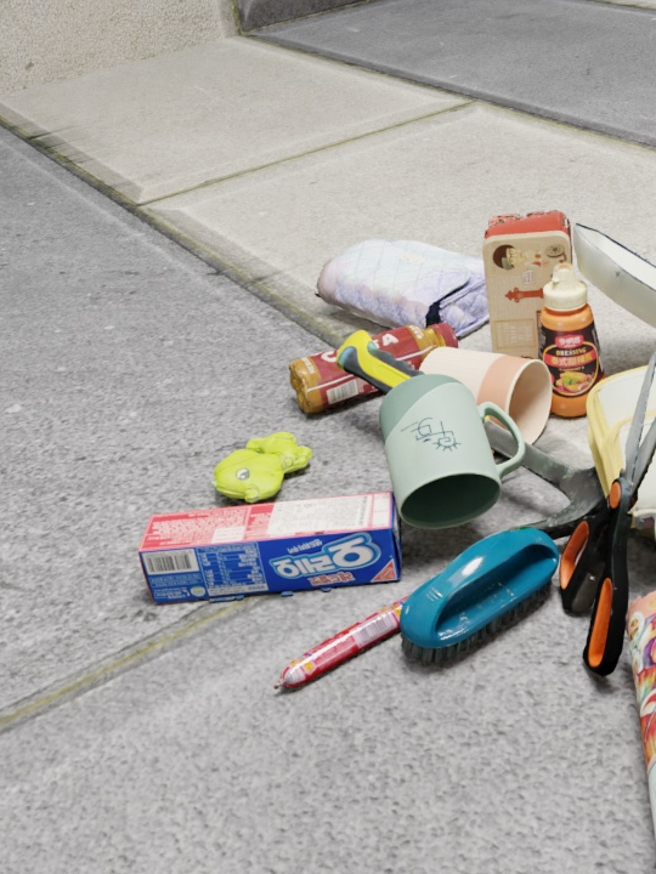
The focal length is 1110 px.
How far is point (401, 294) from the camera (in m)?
1.25
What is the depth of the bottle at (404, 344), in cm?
115.3
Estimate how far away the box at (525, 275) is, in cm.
111.5
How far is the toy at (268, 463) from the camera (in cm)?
103.6
